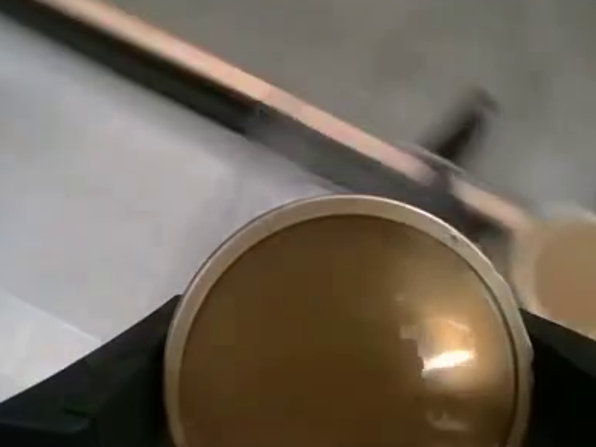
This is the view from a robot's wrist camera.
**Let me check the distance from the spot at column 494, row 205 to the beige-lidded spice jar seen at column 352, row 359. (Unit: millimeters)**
Approximately 288 millimeters

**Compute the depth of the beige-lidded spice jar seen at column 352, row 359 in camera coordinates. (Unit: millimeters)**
Approximately 87 millimeters

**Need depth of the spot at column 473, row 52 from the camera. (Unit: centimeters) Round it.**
Approximately 134 centimeters

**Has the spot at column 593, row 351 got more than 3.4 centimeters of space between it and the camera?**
Yes

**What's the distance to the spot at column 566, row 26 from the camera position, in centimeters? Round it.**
Approximately 141 centimeters

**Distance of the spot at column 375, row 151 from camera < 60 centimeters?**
Yes

